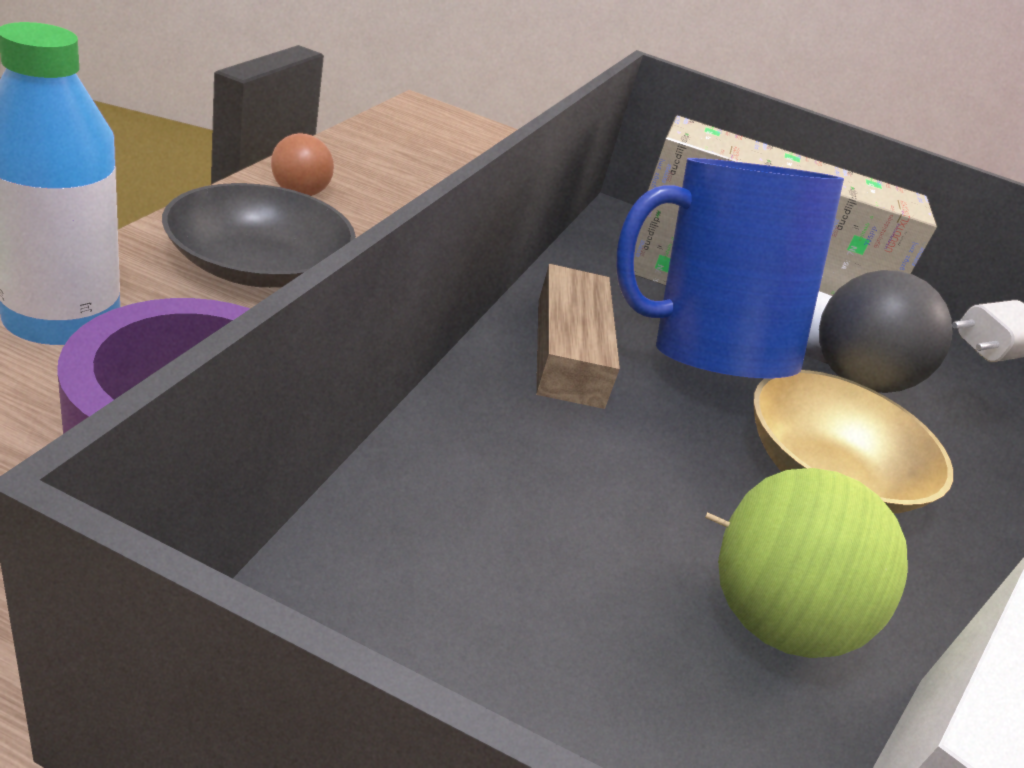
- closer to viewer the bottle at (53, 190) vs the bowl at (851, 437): bottle
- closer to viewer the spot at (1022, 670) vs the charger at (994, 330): spot at (1022, 670)
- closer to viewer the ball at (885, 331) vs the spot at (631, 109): ball at (885, 331)
